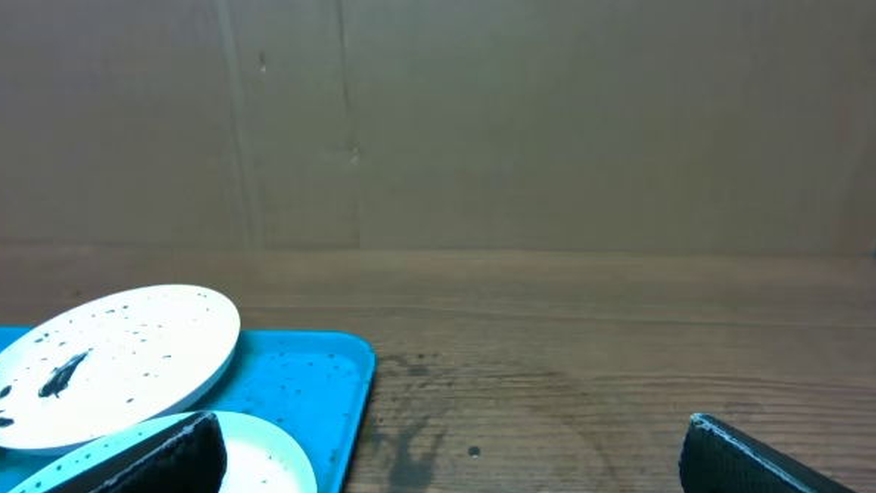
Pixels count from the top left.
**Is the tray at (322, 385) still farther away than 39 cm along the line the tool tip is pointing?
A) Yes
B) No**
B) No

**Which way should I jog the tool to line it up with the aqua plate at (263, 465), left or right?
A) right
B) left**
B) left

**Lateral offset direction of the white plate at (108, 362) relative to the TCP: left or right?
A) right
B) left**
B) left

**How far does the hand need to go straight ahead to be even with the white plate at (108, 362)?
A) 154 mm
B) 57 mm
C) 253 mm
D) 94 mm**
C) 253 mm

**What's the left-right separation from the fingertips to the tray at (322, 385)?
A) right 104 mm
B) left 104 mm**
B) left 104 mm

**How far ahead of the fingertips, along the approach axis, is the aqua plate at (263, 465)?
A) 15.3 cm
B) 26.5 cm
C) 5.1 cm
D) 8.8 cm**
A) 15.3 cm

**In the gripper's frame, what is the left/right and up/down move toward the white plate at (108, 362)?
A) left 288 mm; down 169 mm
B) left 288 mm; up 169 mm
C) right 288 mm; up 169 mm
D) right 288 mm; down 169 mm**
A) left 288 mm; down 169 mm

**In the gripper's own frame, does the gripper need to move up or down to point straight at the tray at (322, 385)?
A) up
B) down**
B) down

